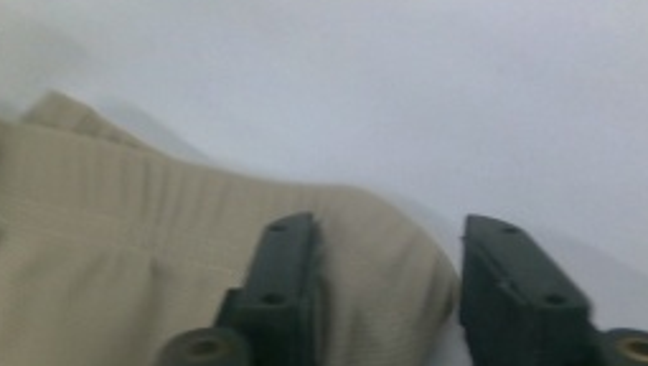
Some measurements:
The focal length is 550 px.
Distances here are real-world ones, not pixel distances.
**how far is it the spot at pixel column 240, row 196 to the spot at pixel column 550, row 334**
Roughly 7.0 cm

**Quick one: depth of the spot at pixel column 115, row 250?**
Roughly 11.2 cm

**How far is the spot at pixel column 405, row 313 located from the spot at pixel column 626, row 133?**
Roughly 7.7 cm

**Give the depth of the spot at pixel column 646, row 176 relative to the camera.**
Roughly 12.1 cm

